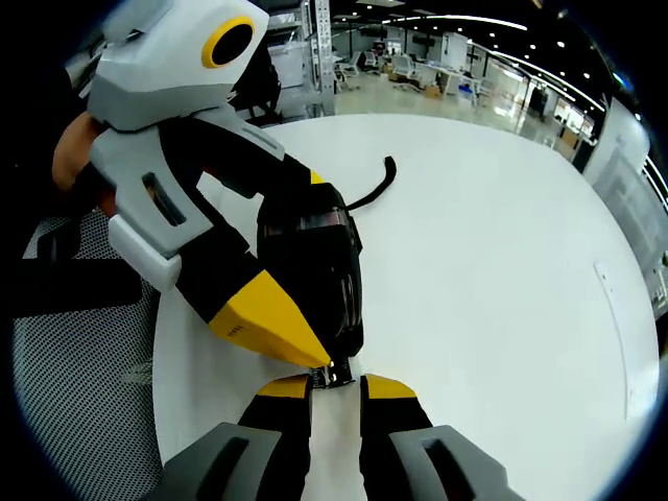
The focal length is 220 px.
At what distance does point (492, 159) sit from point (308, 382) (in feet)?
1.382

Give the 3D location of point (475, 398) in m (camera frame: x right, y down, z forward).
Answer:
(0.101, 0.096, 0.116)

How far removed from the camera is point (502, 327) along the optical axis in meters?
0.142

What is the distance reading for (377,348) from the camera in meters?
0.144

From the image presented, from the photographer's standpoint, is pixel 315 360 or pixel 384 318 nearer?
pixel 315 360

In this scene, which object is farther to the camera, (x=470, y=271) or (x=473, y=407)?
(x=470, y=271)

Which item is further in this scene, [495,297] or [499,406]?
[495,297]

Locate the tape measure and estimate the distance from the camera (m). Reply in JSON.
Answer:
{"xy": [314, 256], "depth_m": 0.095}

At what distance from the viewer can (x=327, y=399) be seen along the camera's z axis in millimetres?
127

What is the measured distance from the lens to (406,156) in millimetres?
271

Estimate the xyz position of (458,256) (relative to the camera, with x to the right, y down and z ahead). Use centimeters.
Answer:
(11.2, -0.9, 18.0)

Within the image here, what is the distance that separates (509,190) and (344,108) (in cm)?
289.4

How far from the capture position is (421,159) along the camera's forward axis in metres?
0.266

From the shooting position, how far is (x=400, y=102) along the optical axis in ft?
8.283

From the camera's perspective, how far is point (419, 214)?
0.208m

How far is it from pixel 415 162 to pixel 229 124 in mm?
238

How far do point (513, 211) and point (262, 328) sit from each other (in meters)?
0.306

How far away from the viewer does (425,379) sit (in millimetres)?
129
